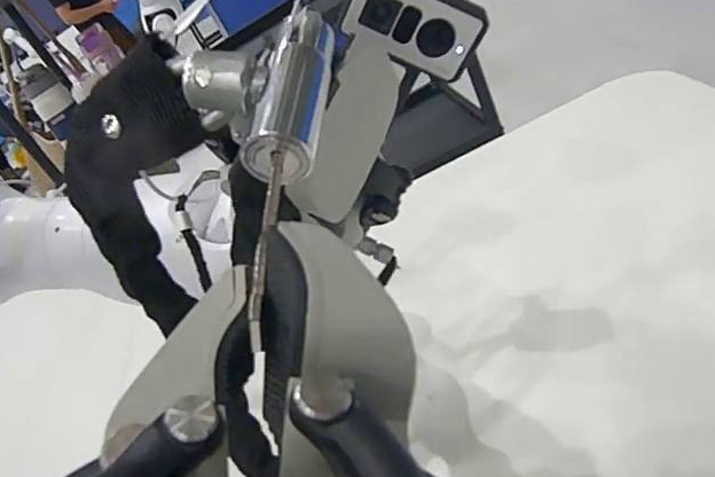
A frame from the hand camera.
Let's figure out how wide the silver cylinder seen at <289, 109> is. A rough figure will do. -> 15 mm
